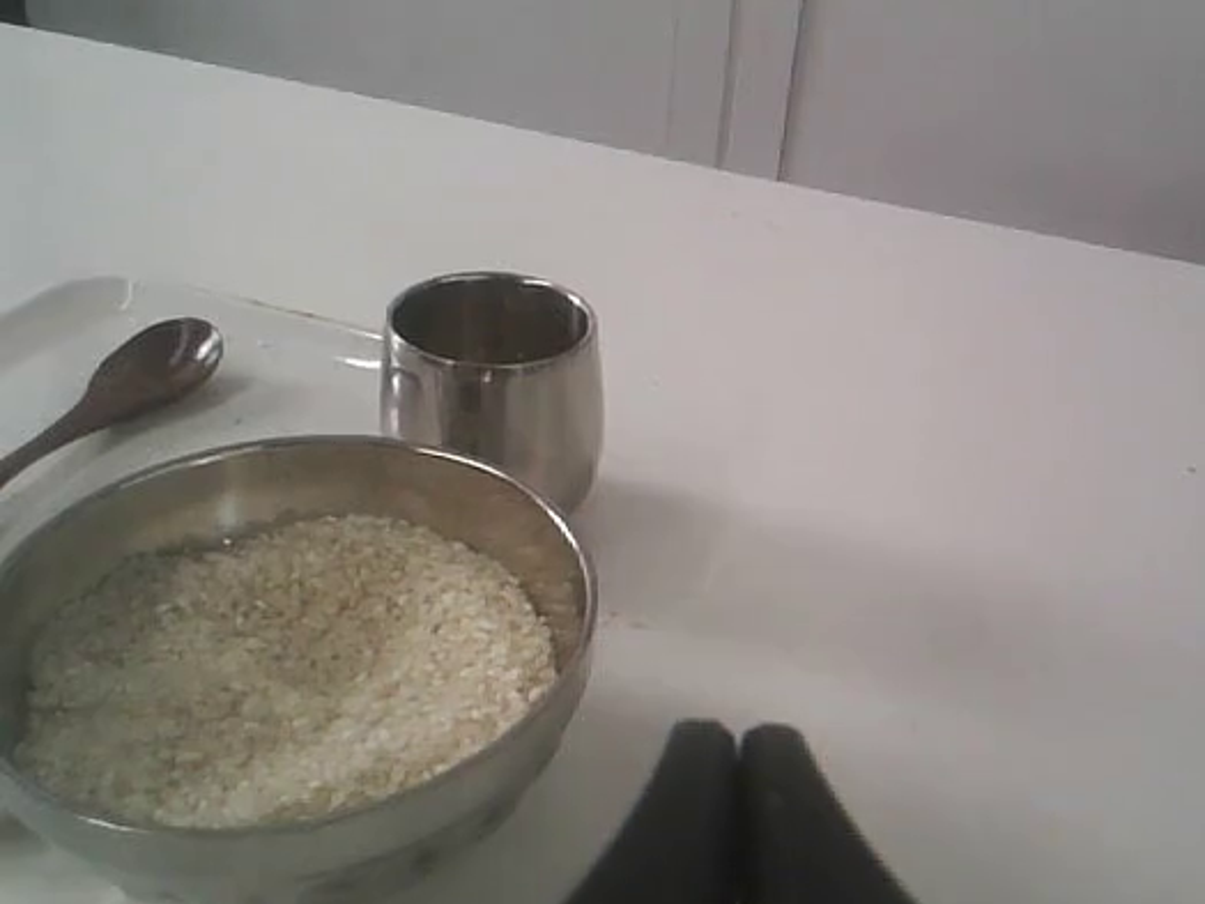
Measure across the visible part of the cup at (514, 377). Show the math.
Physical span ~ 8.1 cm
Endpoints: (387, 321), (603, 417)
Span in pixels = sqrt((603 - 387)**2 + (417 - 321)**2) = 236 px
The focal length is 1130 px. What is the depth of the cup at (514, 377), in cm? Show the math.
Distance from the camera = focal length * physical span / span in pixels = 1130 * 8.1 / 236 = 38.8 cm
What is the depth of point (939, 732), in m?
0.37
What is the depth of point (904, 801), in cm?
34.0
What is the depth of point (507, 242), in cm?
63.8
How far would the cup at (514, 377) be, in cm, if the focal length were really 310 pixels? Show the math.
Distance from the camera = focal length * physical span / span in pixels = 310 * 8.1 / 236 = 10.6 cm
